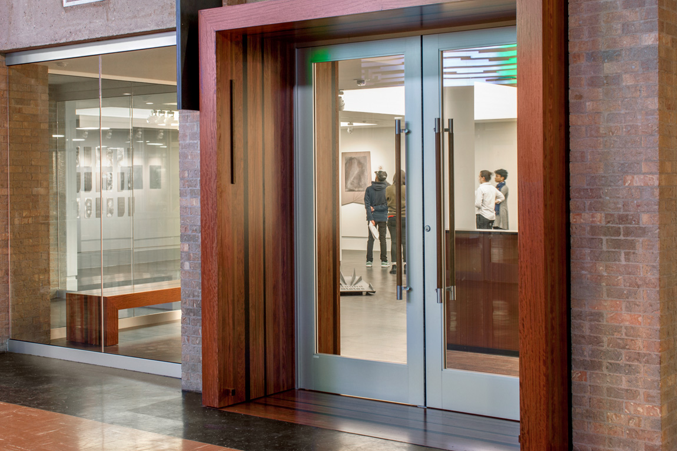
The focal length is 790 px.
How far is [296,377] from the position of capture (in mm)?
6191

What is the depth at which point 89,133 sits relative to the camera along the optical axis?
7.19 metres

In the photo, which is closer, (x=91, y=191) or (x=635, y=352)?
(x=635, y=352)

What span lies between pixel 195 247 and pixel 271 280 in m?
0.69

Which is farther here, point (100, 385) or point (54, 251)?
point (54, 251)

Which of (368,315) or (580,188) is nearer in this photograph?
(580,188)

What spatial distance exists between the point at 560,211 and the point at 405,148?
4.57 feet

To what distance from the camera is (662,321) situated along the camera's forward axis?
431 cm

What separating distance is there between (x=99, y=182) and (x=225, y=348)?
2.40 m

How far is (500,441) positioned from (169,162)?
11.7 ft

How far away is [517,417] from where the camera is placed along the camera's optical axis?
514 centimetres

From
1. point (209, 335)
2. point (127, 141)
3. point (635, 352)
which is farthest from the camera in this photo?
point (127, 141)

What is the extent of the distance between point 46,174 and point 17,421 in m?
2.96

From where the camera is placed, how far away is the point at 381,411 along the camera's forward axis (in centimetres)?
550

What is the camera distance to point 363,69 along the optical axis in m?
5.79

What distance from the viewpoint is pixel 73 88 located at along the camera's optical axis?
734cm

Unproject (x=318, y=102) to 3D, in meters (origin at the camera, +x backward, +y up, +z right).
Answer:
(-6.03, 0.94, -0.16)

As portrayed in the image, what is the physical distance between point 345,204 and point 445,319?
3.79ft

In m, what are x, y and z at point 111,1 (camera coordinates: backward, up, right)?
(-6.75, 1.92, -1.95)

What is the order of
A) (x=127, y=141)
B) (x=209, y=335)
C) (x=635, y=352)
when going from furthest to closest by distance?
(x=127, y=141)
(x=209, y=335)
(x=635, y=352)

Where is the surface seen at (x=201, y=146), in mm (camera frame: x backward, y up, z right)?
(-5550, 557, -968)

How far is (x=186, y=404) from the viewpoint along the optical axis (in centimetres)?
580

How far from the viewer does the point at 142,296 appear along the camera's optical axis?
277 inches
